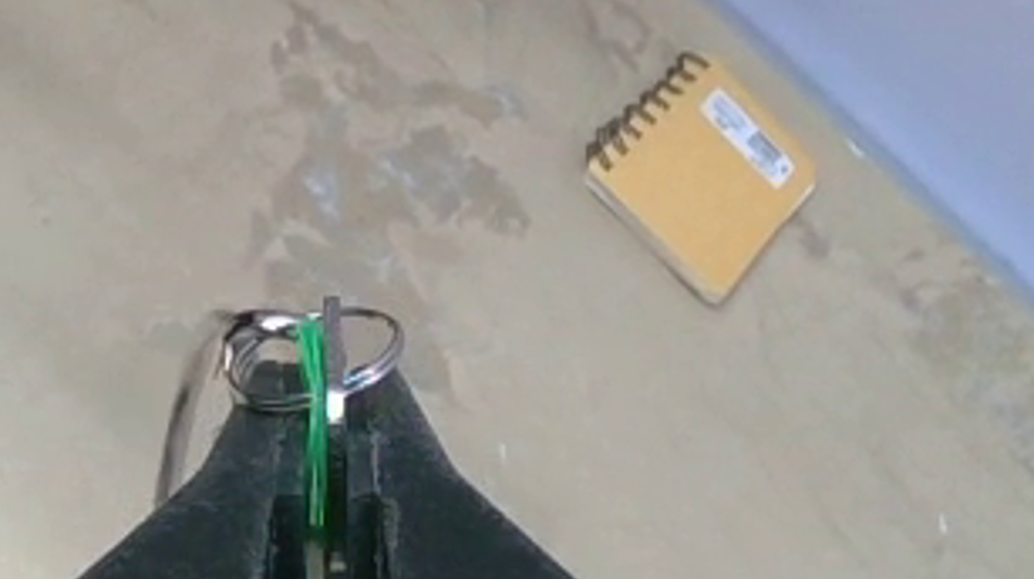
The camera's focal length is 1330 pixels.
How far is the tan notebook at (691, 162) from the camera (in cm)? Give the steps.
True size ~ 8.4 cm
Edge pixels: (634, 105), (770, 241)
Apparent size = sqrt((770 - 634)**2 + (241 - 105)**2) = 192 px
Depth = focal length * true size / apparent size = 1330 * 8.4 / 192 = 58.2 cm
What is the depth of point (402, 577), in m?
0.085
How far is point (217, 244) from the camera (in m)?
0.487
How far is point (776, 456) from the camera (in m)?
0.539
